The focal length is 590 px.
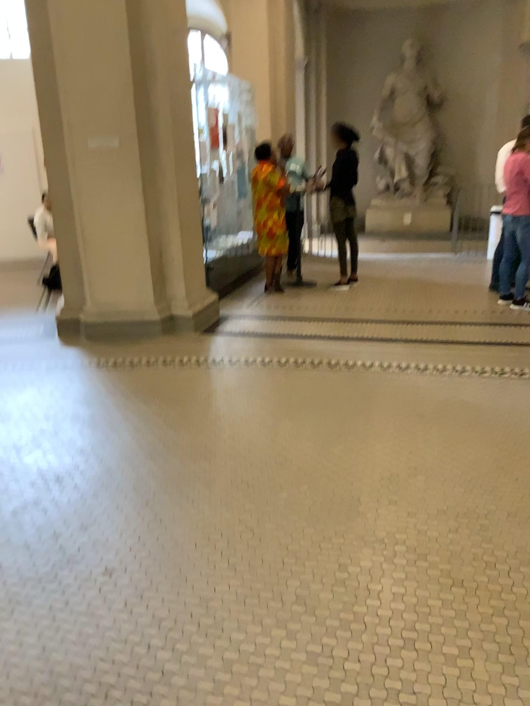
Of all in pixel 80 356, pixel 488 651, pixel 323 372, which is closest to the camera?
pixel 488 651

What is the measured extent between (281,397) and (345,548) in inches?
60.5

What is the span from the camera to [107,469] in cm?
286

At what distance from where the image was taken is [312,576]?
2.07 m

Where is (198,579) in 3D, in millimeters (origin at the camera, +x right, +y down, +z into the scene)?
(-238, 806, 2076)

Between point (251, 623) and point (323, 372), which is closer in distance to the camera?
point (251, 623)

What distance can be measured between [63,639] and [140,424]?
1.59 m

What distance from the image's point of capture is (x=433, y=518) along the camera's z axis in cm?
238

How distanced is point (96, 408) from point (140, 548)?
1527 mm

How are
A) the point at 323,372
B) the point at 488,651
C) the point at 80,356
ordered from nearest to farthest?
the point at 488,651
the point at 323,372
the point at 80,356

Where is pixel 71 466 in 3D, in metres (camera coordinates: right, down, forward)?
(-0.96, 0.57, 2.90)

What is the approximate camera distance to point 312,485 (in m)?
2.65

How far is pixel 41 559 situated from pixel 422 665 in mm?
1402

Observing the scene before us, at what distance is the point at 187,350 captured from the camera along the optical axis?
4633mm

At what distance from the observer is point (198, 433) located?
3.21 m

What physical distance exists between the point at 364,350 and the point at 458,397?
95cm

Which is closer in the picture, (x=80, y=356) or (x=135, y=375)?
(x=135, y=375)

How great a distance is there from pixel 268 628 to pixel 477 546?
34.4 inches

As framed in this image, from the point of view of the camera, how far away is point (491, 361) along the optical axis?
405cm

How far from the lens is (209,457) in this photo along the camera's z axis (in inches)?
115

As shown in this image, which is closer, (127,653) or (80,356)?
(127,653)

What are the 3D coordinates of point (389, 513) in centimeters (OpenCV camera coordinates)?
(51, 67, 243)

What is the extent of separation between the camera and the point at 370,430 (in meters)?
3.18
